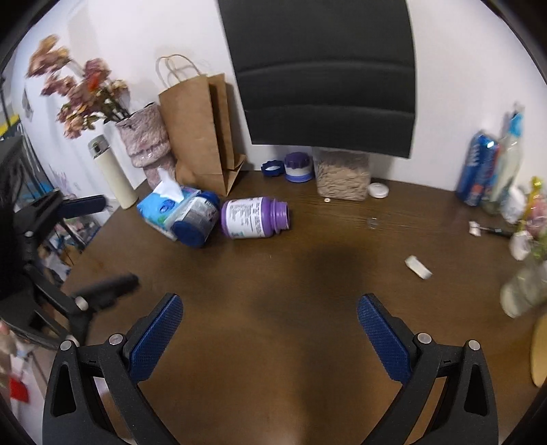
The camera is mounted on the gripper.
Input: Say the depth of the purple bottle @ (253, 217).
Output: 30.4 cm
Input: Say the depth of the brown paper bag @ (201, 134).
Output: 37.9 cm
Input: Say the depth of the table @ (290, 325).
Output: 24.1 cm
Input: Say the depth of the blue-capped bottle @ (195, 220).
Output: 32.3 cm
Input: Say the depth of the tissue pack @ (164, 205).
Output: 37.0 cm
